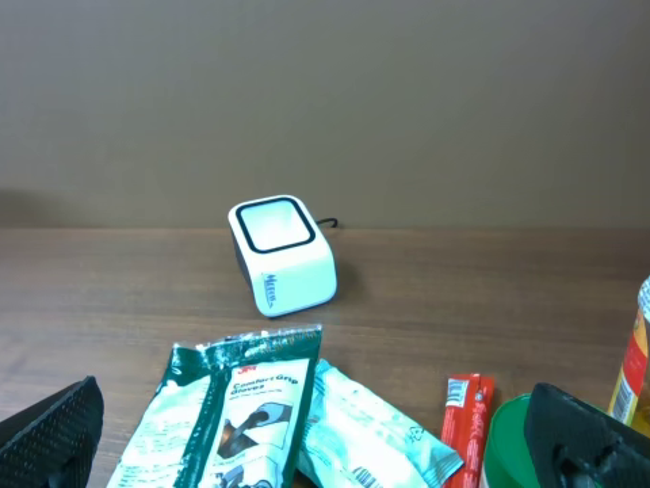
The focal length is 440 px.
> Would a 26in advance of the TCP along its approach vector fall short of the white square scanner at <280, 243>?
nope
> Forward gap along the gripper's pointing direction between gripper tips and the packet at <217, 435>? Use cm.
13.6cm
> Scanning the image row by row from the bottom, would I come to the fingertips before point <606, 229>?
yep
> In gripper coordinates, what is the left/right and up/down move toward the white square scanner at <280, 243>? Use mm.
left by 36mm; down by 118mm
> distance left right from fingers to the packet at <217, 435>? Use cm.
left by 6.4cm
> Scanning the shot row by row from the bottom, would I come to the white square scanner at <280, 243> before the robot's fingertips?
nope
